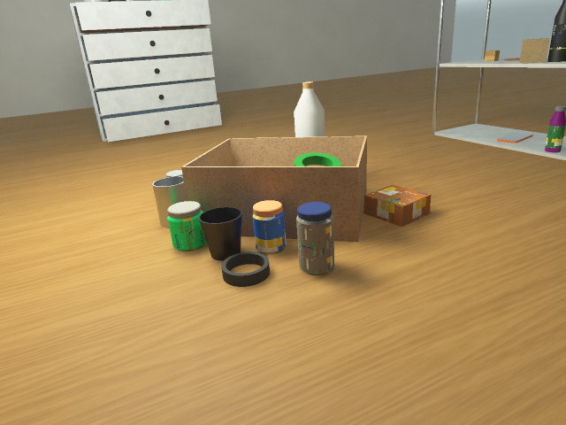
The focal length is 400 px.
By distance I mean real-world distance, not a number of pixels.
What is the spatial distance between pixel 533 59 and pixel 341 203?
1022 millimetres

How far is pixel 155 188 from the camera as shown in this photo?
99.9 cm

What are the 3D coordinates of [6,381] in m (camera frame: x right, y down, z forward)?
(-0.389, 0.237, 0.567)

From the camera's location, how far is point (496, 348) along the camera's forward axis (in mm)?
558

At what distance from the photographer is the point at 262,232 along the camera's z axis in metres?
0.84

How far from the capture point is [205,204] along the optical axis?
0.94 metres

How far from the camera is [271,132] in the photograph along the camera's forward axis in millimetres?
2115

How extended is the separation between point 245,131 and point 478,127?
3.775 ft

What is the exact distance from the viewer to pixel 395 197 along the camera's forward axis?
3.194 feet

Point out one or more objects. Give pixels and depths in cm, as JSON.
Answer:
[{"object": "box", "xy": [397, 204], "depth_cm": 93.2}, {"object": "cup", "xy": [223, 233], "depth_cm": 81.5}, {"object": "jar", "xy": [186, 226], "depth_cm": 87.4}]

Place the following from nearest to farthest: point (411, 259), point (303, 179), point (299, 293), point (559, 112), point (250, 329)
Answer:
point (250, 329) → point (299, 293) → point (411, 259) → point (303, 179) → point (559, 112)

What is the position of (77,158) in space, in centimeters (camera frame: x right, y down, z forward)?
(-94.8, -24.7, 185.4)

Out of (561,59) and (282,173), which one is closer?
(282,173)

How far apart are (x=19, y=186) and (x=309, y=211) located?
4.211ft

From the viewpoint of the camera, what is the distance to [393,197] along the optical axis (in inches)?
38.59

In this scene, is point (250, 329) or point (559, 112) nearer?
point (250, 329)

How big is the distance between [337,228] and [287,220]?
0.11 metres

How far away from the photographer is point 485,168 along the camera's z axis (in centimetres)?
129.8
